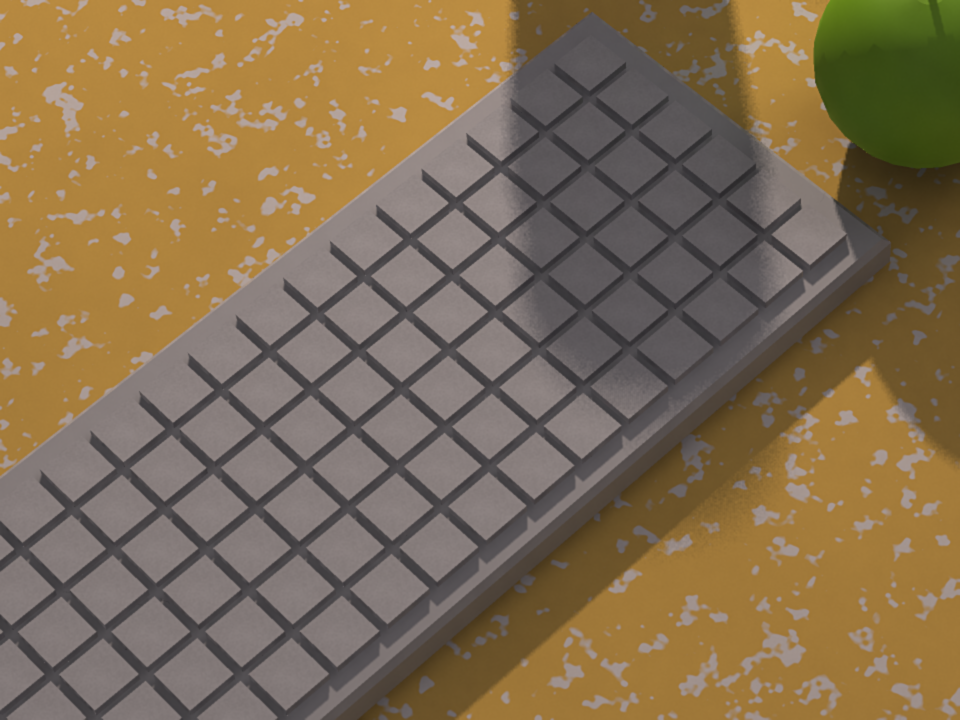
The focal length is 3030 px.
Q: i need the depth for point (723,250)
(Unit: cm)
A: about 91.3 centimeters
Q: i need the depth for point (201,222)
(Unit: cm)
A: about 95.4 centimeters
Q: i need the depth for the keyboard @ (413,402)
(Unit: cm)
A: about 89.5 centimeters
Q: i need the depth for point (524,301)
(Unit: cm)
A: about 90.8 centimeters
